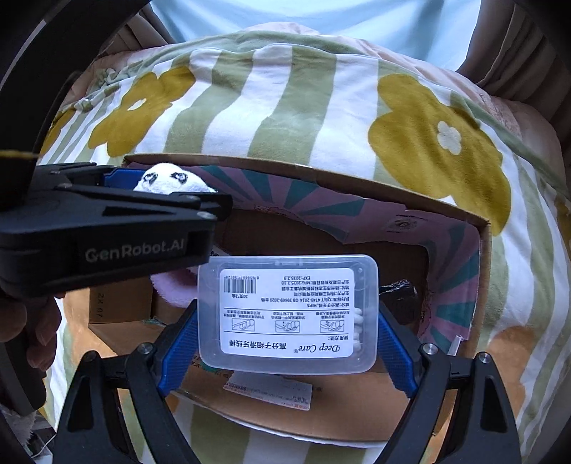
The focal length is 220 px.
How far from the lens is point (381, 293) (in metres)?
0.148

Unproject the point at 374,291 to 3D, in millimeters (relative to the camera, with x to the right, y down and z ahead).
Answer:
(40, 22, 93)

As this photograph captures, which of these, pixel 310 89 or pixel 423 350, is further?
pixel 310 89

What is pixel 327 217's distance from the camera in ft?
0.569

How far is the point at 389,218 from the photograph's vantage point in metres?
0.143

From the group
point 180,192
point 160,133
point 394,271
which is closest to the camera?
point 180,192

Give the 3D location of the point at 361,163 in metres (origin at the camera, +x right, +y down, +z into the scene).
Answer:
(0.080, -0.085, 0.211)

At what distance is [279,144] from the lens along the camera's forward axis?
22.6 cm

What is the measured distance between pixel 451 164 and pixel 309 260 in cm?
26.7

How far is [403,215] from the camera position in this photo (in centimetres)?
13.4

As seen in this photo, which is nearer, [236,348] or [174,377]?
[174,377]

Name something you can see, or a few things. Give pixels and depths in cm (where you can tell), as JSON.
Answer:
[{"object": "cardboard box", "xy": [393, 189], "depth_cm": 11.8}, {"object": "clear plastic floss-pick box", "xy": [287, 314]}, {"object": "spotted sock", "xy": [171, 182], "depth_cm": 12.1}, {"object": "black crinkled packet", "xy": [398, 291], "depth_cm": 14.6}]

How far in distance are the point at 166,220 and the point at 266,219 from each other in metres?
0.162

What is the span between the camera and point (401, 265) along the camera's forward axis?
19.6cm

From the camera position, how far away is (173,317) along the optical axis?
0.219 metres

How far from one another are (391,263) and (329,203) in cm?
9.9

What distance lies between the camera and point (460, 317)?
115mm

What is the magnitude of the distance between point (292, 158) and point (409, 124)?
17.5 centimetres
